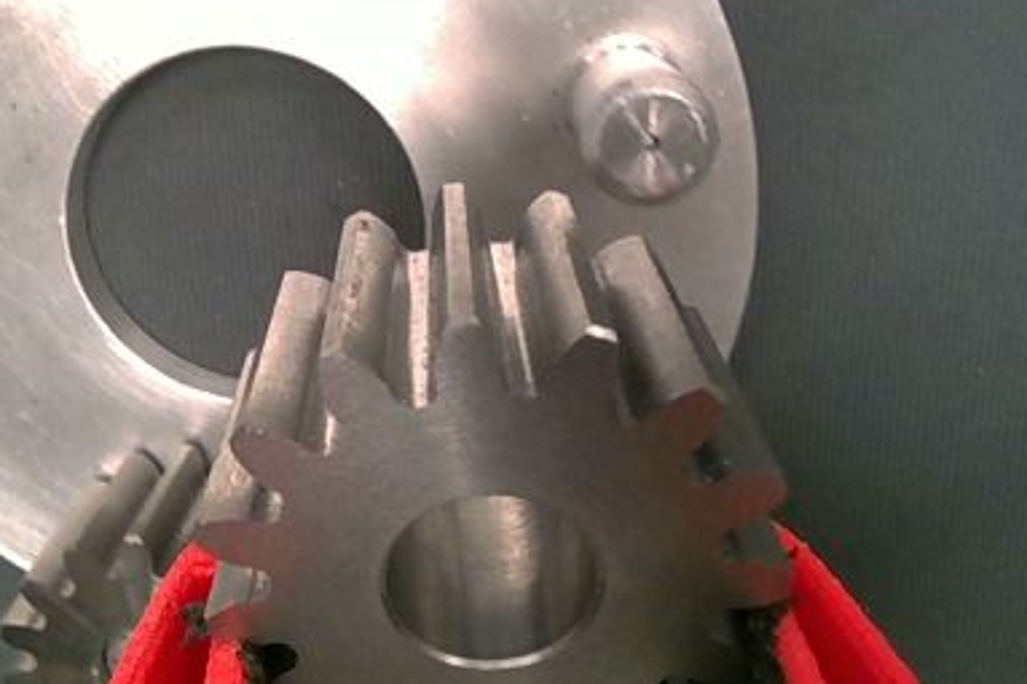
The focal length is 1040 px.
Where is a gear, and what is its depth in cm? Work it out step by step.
Location: (585, 510)
Edges: (238, 405), (791, 577)
Apparent size = √((791 − 238)² + (577 − 405)²) = 579 px
Real size ≈ 4.1 cm
Depth = focal length × real size ÷ apparent size = 1040 × 4.1 ÷ 579 = 7.4 cm
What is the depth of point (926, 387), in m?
0.146
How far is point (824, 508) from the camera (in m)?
0.153
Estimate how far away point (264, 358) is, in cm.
7.7
